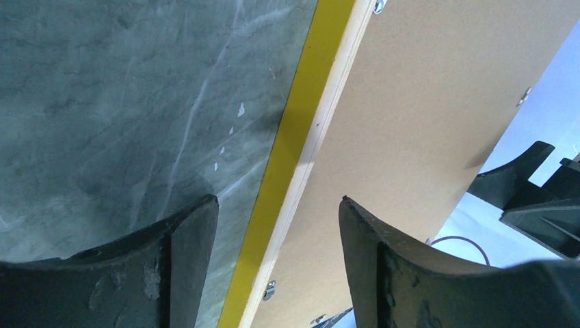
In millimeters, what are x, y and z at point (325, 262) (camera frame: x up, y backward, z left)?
(-90, -275, -34)

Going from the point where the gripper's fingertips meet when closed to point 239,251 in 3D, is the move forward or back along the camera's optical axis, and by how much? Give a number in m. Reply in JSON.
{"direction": "forward", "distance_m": 0.051}

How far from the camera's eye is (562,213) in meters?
0.293

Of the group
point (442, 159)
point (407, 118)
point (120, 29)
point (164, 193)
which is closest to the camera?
point (120, 29)

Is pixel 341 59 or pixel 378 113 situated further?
pixel 378 113

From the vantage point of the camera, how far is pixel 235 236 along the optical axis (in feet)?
0.615

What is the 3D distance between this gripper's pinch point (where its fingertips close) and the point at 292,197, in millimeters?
27

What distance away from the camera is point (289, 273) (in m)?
0.239

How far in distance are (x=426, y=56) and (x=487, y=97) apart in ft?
0.488

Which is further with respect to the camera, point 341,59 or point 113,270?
point 341,59

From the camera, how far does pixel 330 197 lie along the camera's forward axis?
8.39 inches

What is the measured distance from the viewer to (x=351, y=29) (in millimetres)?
132

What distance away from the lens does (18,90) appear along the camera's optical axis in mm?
81

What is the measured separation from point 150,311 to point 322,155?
0.412ft

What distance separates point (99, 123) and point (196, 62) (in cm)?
4.0

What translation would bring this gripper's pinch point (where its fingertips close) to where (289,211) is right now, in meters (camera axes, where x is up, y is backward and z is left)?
(-0.011, -0.033, -0.006)

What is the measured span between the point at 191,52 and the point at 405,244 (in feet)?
0.320

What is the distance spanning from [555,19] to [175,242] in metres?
0.406

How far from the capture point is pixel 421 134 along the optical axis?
0.248m

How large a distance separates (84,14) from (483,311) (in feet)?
0.375

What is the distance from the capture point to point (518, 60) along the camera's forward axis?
11.77 inches

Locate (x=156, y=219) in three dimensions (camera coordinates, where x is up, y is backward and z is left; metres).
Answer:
(-0.025, -0.137, 0.062)

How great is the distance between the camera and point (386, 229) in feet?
0.323

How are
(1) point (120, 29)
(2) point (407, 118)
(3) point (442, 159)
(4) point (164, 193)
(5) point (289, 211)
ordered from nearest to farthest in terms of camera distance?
1. (1) point (120, 29)
2. (4) point (164, 193)
3. (5) point (289, 211)
4. (2) point (407, 118)
5. (3) point (442, 159)

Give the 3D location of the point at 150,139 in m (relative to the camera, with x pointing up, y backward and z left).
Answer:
(0.010, -0.114, 0.054)

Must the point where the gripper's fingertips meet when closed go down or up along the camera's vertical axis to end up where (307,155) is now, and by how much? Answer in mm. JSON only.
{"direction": "up", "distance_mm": 23}

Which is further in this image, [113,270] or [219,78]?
[219,78]
